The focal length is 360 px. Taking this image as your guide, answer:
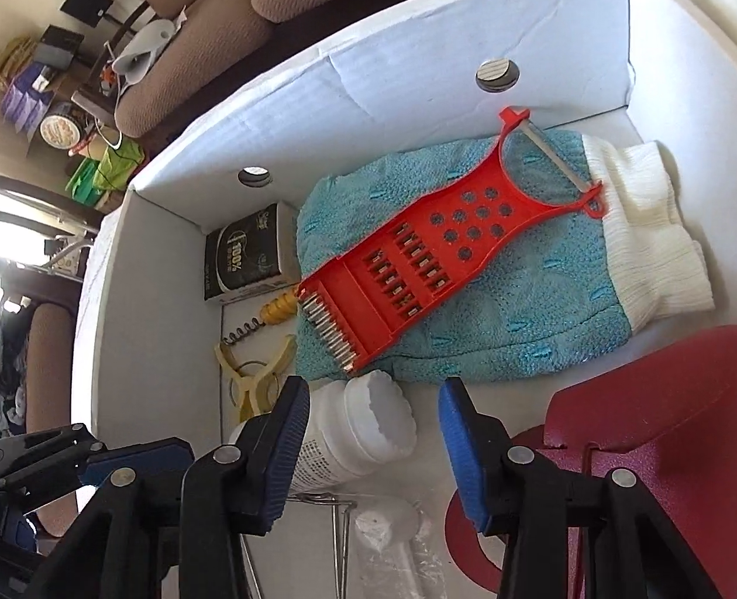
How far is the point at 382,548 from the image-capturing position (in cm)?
15.1

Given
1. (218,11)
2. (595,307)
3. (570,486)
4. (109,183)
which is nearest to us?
(570,486)

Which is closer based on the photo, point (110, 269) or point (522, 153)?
point (522, 153)

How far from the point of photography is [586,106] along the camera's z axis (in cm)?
12.4

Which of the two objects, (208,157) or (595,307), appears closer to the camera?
(595,307)

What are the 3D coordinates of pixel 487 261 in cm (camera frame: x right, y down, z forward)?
(4.7, -1.5, 13.8)

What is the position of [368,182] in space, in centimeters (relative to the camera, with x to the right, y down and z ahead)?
(0.0, -5.8, 17.3)

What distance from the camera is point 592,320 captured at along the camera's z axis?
0.119 meters

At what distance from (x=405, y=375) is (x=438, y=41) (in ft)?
0.450

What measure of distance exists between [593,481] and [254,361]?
0.196m

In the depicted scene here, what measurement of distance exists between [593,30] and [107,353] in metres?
0.278

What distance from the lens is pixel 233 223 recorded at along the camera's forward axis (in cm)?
22.0

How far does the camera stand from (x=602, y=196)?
12.4cm

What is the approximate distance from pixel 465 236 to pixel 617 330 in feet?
0.240

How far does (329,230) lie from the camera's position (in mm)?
175

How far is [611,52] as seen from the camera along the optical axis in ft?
0.309

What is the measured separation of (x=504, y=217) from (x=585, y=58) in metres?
0.080

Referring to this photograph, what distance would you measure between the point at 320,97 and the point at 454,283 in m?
0.095

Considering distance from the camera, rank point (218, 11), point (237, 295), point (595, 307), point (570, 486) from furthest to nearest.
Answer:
point (218, 11) > point (237, 295) > point (595, 307) > point (570, 486)

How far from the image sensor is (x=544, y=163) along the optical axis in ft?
0.446

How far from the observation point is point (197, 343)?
0.221 m

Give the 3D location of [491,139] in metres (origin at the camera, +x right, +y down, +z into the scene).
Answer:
(0.057, -0.074, 0.149)

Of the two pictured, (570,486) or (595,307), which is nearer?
(570,486)
